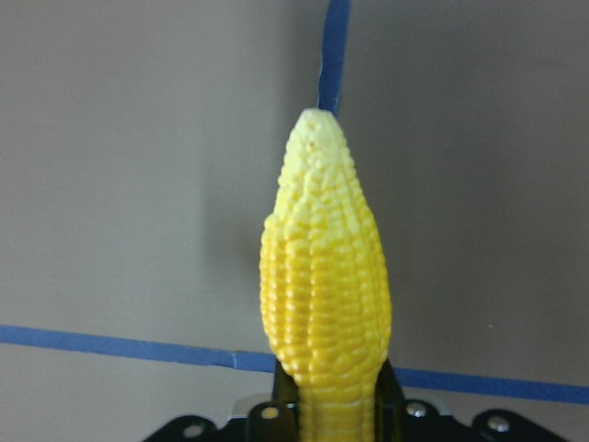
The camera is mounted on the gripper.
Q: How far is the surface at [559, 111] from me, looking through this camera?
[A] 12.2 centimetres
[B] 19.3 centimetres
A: [B]
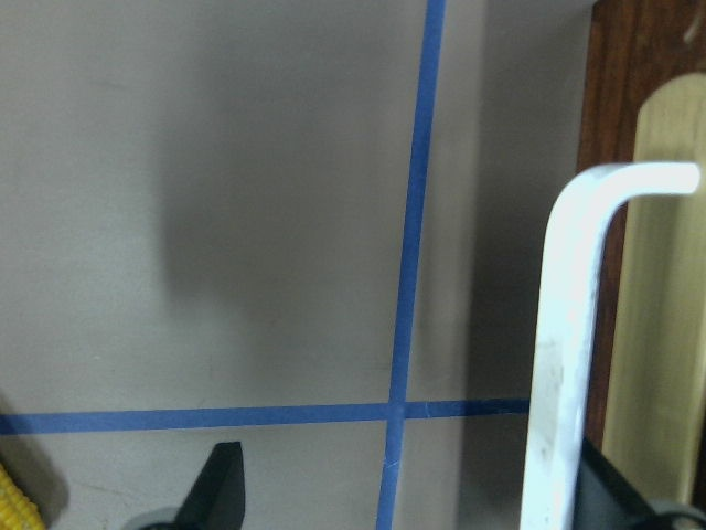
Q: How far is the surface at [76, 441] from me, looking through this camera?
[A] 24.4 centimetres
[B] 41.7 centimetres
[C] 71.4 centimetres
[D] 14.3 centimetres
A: [A]
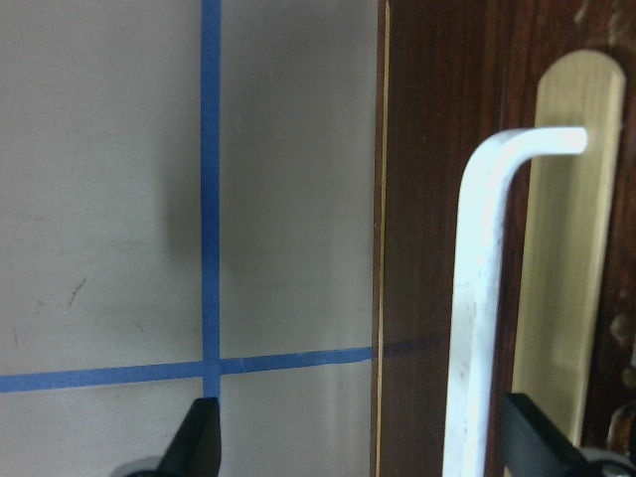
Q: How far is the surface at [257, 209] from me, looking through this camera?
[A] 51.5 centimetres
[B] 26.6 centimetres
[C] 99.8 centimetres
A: [B]
